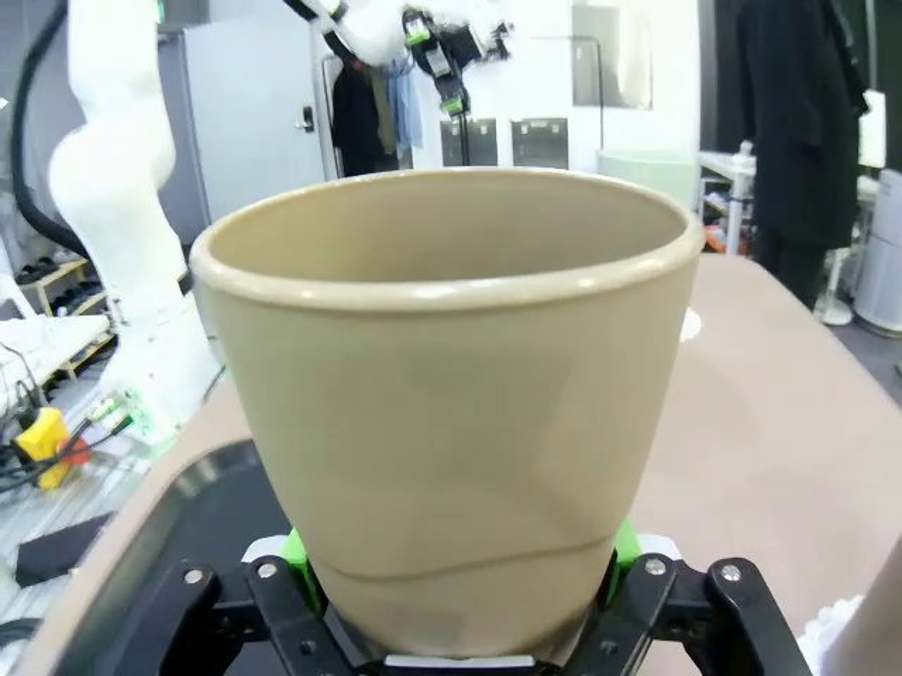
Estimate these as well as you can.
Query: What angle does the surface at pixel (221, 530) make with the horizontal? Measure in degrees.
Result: 1°
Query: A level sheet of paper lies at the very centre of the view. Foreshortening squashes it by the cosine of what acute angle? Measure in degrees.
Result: 62°
